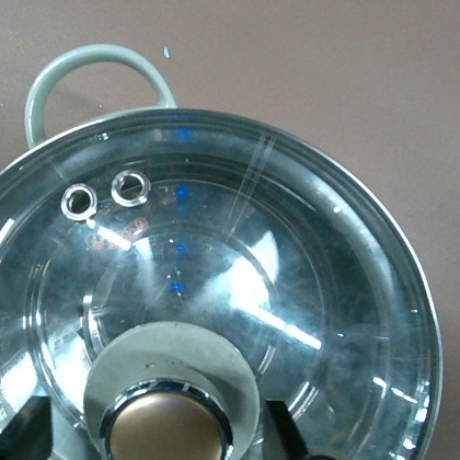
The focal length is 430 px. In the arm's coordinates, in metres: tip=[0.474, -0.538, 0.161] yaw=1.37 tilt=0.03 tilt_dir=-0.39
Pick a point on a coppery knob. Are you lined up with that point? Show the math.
Coppery knob: pixel (164, 438)
Where the gripper would land: (157, 428)
Error right in the image ≈ 0.005 m
Error up in the image ≈ 0.012 m, ignoring height (the point only appears below the landing spot because of the viewpoint)
Image right, in the arm's axes = (cos(yaw), sin(yaw)) = (cos(1.37), sin(1.37)) = (0.199, 0.980)
Image up, in the arm's axes = (-sin(yaw), cos(yaw)) = (-0.980, 0.199)
Move = error right * image right + error up * image up = 0.005 * (0.199, 0.980) + 0.012 * (-0.980, 0.199) = (-0.011, 0.007) m
Target = tip + move = (0.474, -0.538) + (-0.011, 0.007) = (0.463, -0.531) m
Length of the move = sqrt((-0.011)^2 + 0.007^2) = 0.013 m
Lined up (within 0.02 m)? 0.013 < 0.02, so yes
